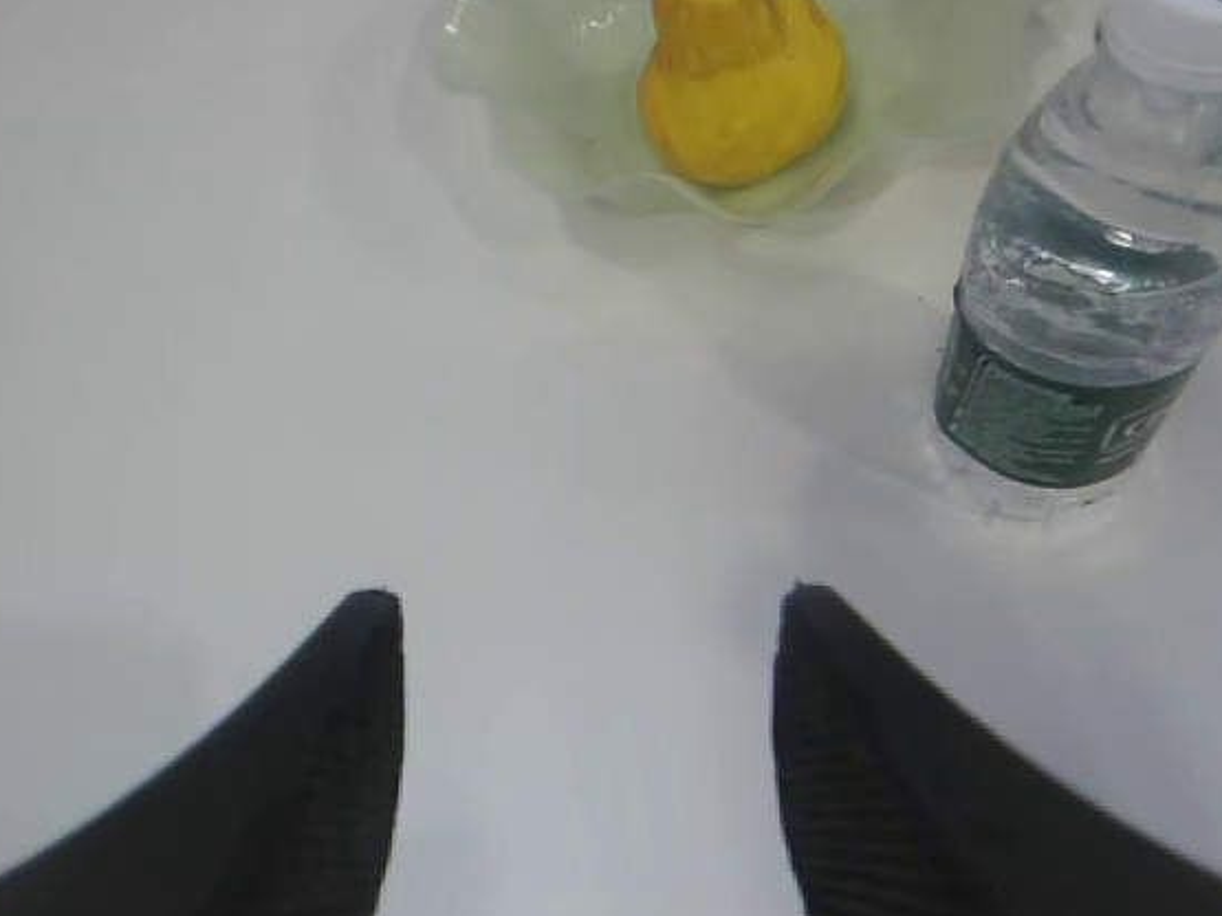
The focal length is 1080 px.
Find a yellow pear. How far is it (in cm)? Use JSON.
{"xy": [740, 69], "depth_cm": 36.0}
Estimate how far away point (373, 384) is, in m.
0.390
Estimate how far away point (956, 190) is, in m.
0.393
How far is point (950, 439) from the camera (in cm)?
31.4
